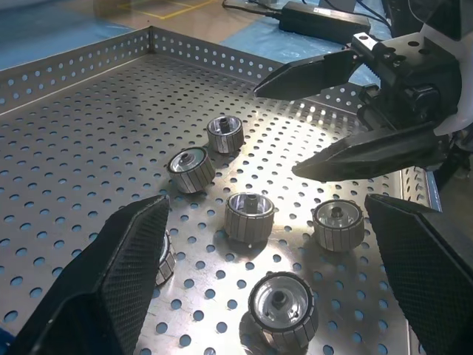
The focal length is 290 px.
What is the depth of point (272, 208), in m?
0.203
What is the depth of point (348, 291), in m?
0.190
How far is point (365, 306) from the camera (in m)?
0.183
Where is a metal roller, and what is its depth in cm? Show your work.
Pixel: (191, 170)
Edge pixels: (173, 180), (210, 161)
Span in the image = sqrt((210 - 173)**2 + (180 - 161)**2) = 42 px
Physical span ~ 3.2 cm
Distance from the camera = focal length * physical span / span in the image = 290 * 3.2 / 42 = 22.1 cm
